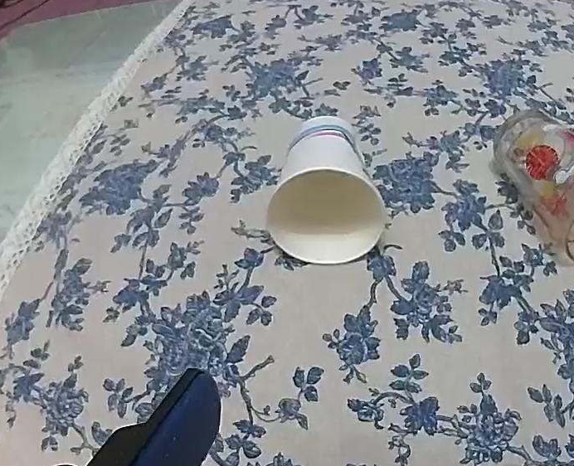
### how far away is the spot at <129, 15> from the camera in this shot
About 28.2in.

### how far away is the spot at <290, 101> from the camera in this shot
About 18.2in.

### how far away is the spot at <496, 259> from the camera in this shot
About 11.9in.

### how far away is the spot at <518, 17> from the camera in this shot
About 22.4in.

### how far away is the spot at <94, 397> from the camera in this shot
About 10.8in.

